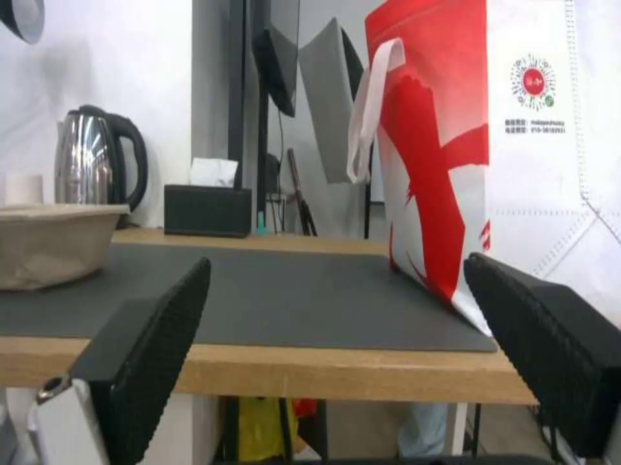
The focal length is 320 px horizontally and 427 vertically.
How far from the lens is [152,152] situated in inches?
35.88

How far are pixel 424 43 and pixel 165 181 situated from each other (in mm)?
804

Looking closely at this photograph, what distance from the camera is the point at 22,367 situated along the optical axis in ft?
0.785

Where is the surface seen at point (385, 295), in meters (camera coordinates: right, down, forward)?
(0.095, 0.055, 0.410)

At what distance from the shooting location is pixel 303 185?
10.917 feet

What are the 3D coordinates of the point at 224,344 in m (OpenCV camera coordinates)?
(-0.076, 0.067, 0.269)

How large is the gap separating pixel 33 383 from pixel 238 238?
0.577m

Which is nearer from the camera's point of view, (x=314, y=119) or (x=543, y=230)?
(x=543, y=230)

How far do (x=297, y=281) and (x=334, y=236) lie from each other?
2953 millimetres

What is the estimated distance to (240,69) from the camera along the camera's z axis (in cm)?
101.0

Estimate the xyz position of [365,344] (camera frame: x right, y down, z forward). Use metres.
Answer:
(0.047, 0.070, 0.278)

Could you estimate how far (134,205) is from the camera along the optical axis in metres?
0.858

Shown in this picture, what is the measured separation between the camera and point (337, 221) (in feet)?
11.076

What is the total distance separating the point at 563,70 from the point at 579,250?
0.137 meters

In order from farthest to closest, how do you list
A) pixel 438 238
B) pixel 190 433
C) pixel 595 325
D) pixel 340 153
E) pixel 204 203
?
1. pixel 340 153
2. pixel 190 433
3. pixel 204 203
4. pixel 438 238
5. pixel 595 325

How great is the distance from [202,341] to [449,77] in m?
0.314

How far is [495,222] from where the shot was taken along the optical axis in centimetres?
30.8

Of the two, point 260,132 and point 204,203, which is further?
point 260,132

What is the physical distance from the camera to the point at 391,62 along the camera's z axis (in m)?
0.370

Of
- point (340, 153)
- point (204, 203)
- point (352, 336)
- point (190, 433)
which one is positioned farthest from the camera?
point (340, 153)

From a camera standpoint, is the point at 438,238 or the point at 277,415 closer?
the point at 438,238

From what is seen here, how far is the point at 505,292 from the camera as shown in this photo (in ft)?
0.323

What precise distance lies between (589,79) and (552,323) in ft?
1.138
